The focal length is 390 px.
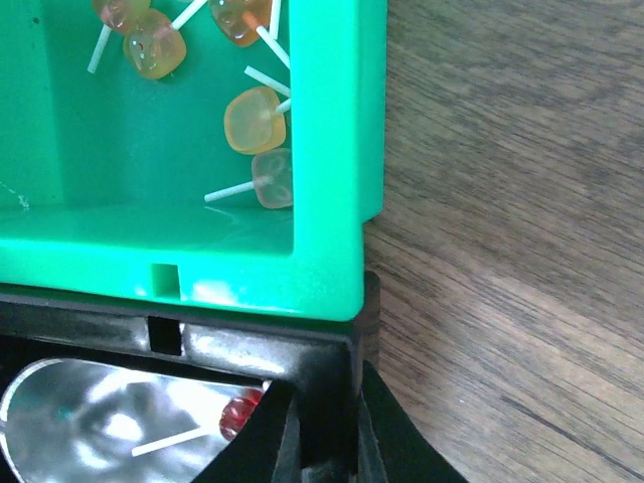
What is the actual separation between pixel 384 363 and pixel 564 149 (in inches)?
3.61

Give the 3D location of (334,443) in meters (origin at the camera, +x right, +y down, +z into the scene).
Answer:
(0.003, 0.041, 0.079)

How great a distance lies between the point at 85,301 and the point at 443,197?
0.347 ft

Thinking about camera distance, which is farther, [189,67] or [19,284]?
[189,67]

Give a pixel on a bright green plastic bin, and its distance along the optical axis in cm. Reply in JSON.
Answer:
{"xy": [332, 152], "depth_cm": 7.1}

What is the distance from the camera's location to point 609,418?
0.388ft

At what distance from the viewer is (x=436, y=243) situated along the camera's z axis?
131 millimetres

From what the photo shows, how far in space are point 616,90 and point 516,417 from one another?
0.104m

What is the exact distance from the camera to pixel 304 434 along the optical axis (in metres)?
0.081

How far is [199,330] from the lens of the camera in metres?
0.082

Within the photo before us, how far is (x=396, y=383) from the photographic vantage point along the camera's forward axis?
144 mm

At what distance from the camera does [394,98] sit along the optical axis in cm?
13.0

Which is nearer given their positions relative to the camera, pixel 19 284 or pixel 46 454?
pixel 19 284

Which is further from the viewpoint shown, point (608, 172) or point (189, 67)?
point (189, 67)

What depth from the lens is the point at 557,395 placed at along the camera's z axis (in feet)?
0.404

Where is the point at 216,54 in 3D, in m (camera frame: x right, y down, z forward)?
(-0.039, -0.070, 0.146)

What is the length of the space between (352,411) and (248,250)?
0.038 m

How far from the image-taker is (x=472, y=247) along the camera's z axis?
0.417 feet
